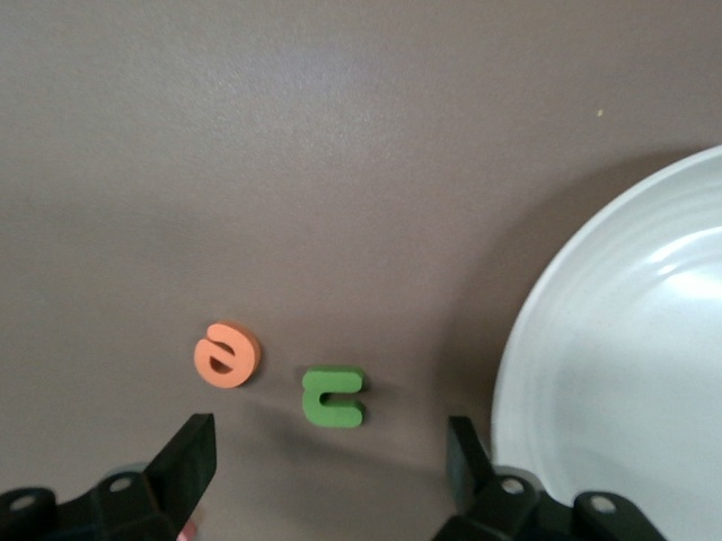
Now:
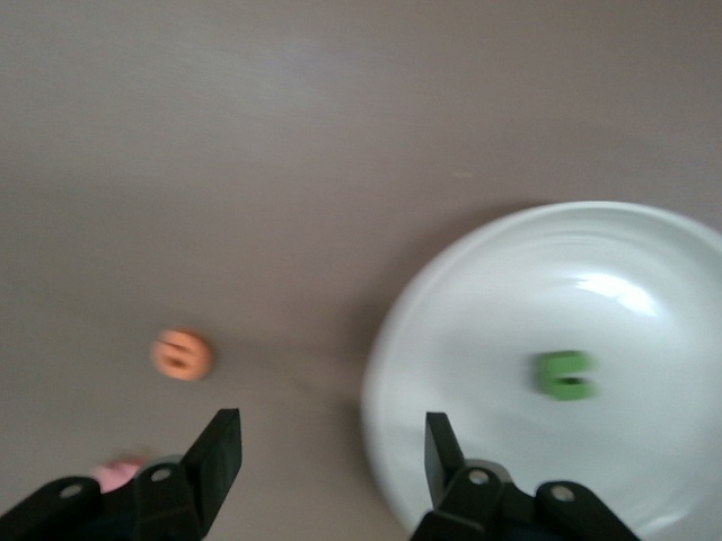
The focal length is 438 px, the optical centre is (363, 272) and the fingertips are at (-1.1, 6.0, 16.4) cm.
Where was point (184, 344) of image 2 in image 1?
[227, 340]
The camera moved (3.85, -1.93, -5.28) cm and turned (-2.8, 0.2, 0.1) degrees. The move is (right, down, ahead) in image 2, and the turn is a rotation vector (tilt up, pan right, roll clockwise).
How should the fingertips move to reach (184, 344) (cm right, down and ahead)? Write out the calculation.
Same point in image 1: (227, 340)
Lens distortion: small
Without the rotation = (227, 340) rotated by (2.8, -0.2, -0.1) degrees = (226, 319)
Parallax in x = 226 − 184 = 42 px
Pixels from centre = 226 − 363 = -137 px
Depth = (focal length × move right − pixels from centre × move ahead) ÷ parallax = (438 × 3.85 − (-137) × (-5.28)) ÷ 42 = (1686.3 − 723.36) ÷ 42 = 962.94 ÷ 42 = 22.9 cm
Right of the camera = (x − centre x) × depth ÷ focal length = (184 − 363) × 22.9 ÷ 438 = -9.4 cm
Down from the camera = (y − centre y) × depth ÷ focal length = (344 − 272) × 22.9 ÷ 438 = 3.8 cm
Offset = (right, down, depth) − fingertips = (-9.4, 3.8, 22.9) − (-1.1, 6.0, 16.4) = (-8.3, -2.2, 6.5) cm
Would the fingertips close on that exact spot? no
